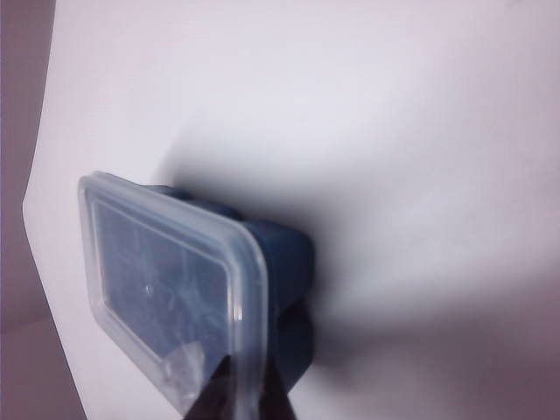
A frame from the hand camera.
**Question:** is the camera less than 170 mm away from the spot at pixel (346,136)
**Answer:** Yes

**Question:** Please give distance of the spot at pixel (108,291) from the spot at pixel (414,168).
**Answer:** 128 mm

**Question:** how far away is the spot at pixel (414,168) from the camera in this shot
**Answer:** 91 mm

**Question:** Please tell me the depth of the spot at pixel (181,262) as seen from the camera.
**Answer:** 117 mm

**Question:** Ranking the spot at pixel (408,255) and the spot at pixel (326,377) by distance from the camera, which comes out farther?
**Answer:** The spot at pixel (326,377)

